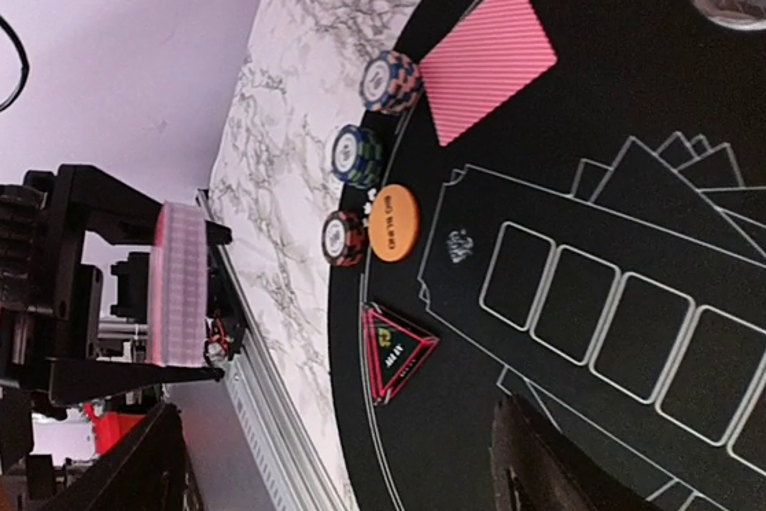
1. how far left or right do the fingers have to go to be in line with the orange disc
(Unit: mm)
right by 37 millimetres
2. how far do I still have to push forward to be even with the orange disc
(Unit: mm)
193 millimetres
